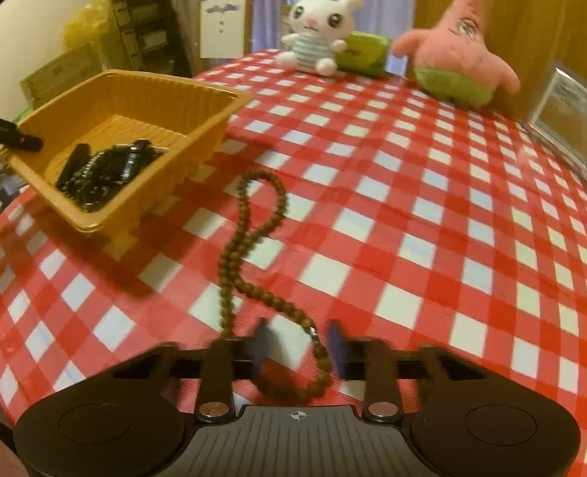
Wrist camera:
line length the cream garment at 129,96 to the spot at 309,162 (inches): not in view
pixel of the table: 414,222
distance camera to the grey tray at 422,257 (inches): can't see any grey tray
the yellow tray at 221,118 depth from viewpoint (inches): 9.4
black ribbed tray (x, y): not in this picture
